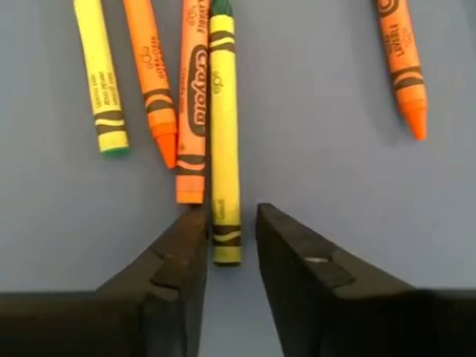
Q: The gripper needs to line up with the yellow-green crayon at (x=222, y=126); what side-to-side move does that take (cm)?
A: Left by 0.3 centimeters.
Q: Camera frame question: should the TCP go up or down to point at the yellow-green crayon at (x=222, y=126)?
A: Up.
